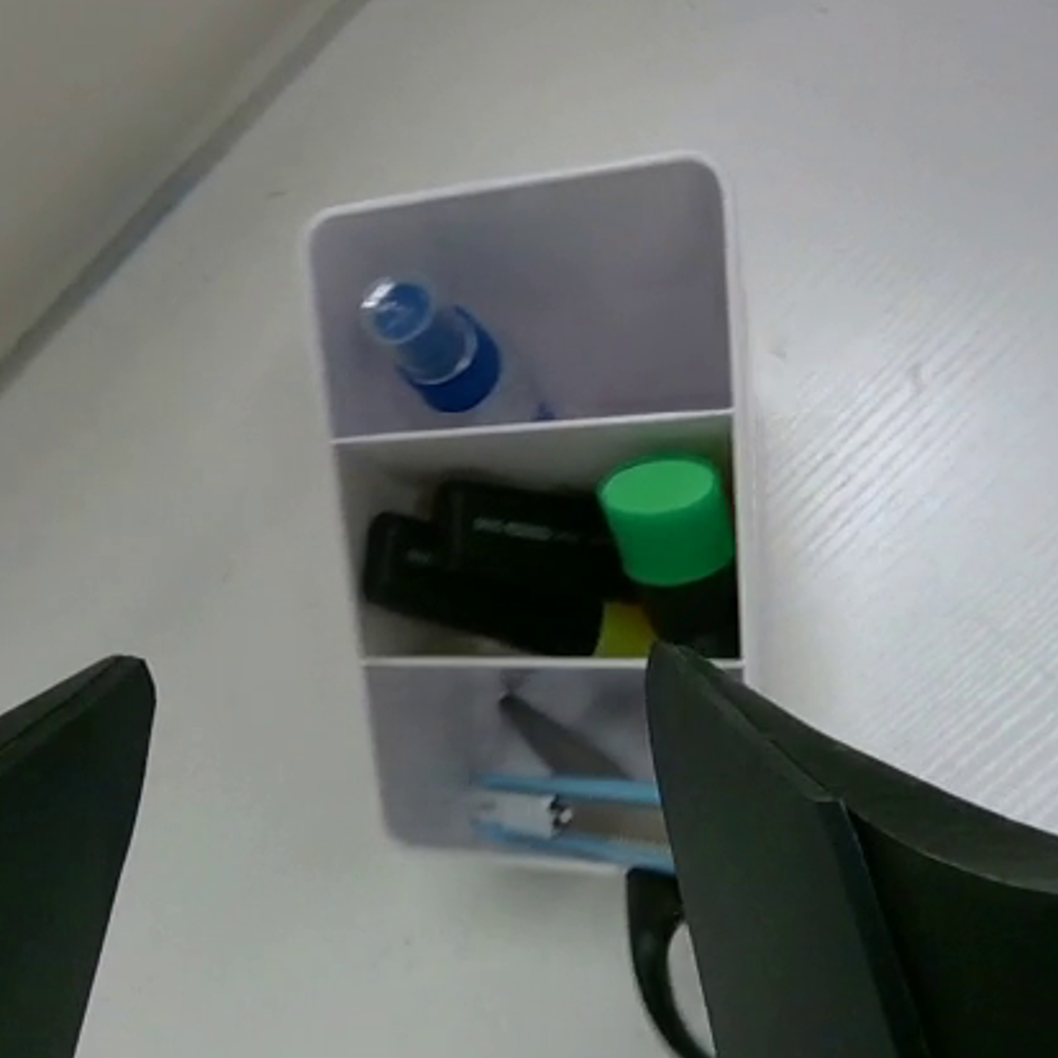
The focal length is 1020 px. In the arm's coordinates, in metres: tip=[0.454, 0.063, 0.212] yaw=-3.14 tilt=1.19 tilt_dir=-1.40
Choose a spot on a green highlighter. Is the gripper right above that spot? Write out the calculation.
Green highlighter: pixel (664, 503)
Spot straight below the gripper: (602, 742)
Offset right in the picture ≈ 0.028 m
Offset up in the picture ≈ 0.045 m
Picture right, in the arm's axes = (cos(yaw), sin(yaw)) = (cos(-3.14), sin(-3.14)) = (-1.000, -0.002)
Picture up, in the arm's axes = (-sin(yaw), cos(yaw)) = (0.002, -1.000)
Move = offset right × picture right + offset up × picture up = 0.028 × (-1.000, -0.002) + 0.045 × (0.002, -1.000) = (-0.028, -0.045) m
New position = tip + move = (0.454, 0.063) + (-0.028, -0.045) = (0.426, 0.018) m
Length of the move = √((-0.028)² + (-0.045)²) = 0.053 m
Lined up (within 0.02 m)? 0.053 ≥ 0.02, so no
